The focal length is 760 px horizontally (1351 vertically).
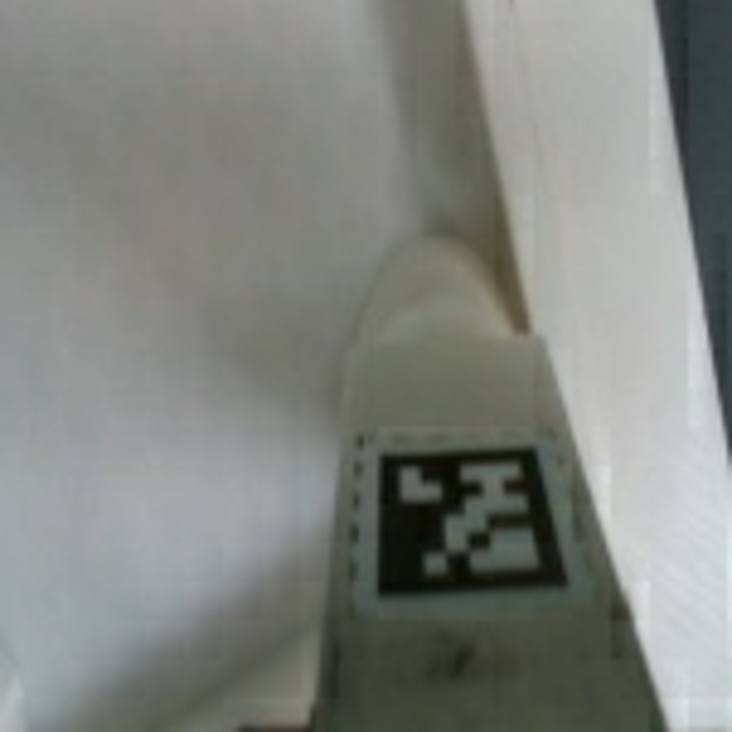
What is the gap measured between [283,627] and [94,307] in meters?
0.05

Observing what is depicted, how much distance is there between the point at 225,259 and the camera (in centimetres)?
15.4

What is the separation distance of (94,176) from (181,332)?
2.3 cm

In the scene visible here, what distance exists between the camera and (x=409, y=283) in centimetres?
13.7

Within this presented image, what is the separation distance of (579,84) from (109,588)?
11.1 cm

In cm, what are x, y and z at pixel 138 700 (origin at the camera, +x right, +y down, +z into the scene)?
(-4.9, 4.0, 16.9)

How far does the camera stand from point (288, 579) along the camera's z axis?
163 millimetres

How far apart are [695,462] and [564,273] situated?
3.0 centimetres

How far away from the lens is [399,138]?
14.8 centimetres

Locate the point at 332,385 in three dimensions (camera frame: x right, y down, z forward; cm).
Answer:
(-0.7, 0.2, 15.6)

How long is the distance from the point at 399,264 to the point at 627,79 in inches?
1.84

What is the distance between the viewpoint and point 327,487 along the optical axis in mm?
160

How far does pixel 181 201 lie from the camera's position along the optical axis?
152mm

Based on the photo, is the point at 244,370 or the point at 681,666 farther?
the point at 244,370

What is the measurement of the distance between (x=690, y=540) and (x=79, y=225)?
0.12 m

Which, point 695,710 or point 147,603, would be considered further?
point 147,603

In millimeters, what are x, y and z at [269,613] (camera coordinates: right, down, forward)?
(-21, 30, 165)

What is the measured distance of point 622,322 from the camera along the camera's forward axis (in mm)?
125

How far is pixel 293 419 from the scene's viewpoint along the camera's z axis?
0.16m

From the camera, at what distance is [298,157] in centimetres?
15.0

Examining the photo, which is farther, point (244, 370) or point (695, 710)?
point (244, 370)
